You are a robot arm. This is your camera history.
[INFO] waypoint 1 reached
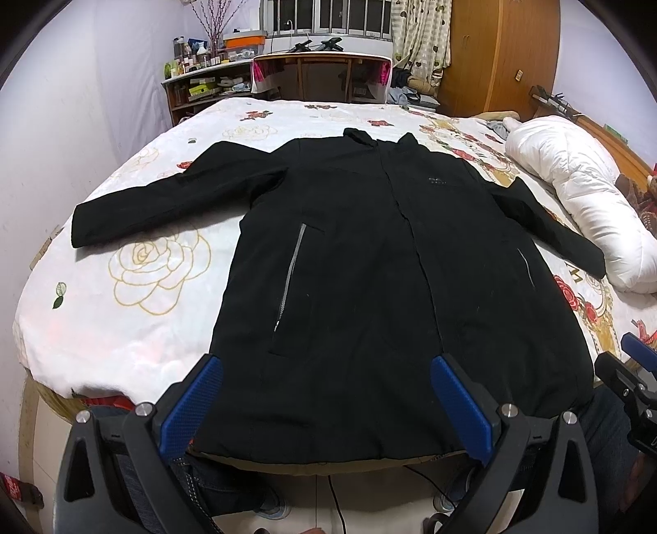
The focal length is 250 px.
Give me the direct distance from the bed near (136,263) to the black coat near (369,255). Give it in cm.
About 33.0 centimeters.
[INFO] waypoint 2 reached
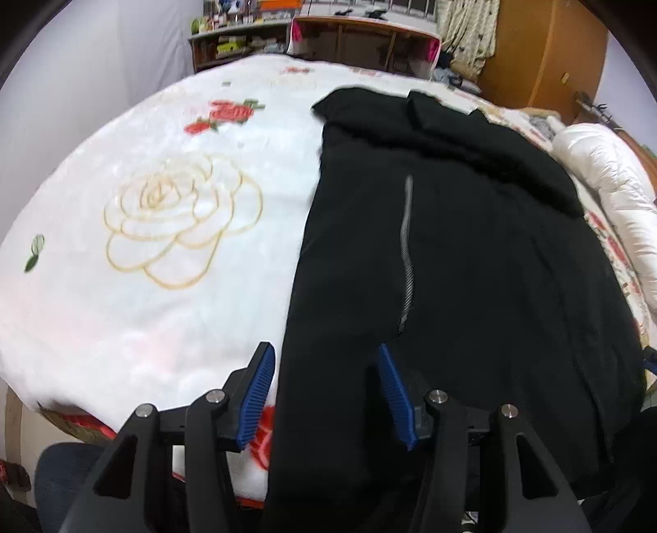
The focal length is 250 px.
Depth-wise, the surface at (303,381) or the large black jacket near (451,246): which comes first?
The surface at (303,381) is the nearer one.
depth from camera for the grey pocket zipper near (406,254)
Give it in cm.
That's 17.6 centimeters.
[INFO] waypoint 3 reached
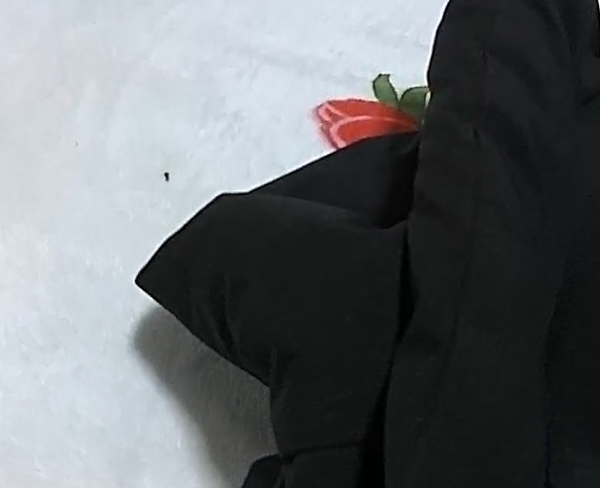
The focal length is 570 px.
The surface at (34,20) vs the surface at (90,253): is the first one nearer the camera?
nope
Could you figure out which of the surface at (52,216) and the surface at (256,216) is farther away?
The surface at (52,216), it's more distant.
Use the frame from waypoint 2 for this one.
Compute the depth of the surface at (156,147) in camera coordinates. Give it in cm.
26.8 centimeters from the camera.
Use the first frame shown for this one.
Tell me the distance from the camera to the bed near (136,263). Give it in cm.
The bed near (136,263) sits about 29.6 centimeters away.
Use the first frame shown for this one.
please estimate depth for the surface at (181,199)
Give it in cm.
I'd estimate 33.2 centimeters.
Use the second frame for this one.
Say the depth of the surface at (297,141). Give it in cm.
It's roughly 31.4 centimeters from the lens.
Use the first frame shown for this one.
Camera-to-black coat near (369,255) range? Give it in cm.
It's about 28.3 centimeters away.
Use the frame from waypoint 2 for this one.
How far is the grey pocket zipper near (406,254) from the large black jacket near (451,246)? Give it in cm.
Somewhere around 4.4 centimeters.
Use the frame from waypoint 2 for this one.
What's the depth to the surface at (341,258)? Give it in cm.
Looks like 17.3 centimeters.
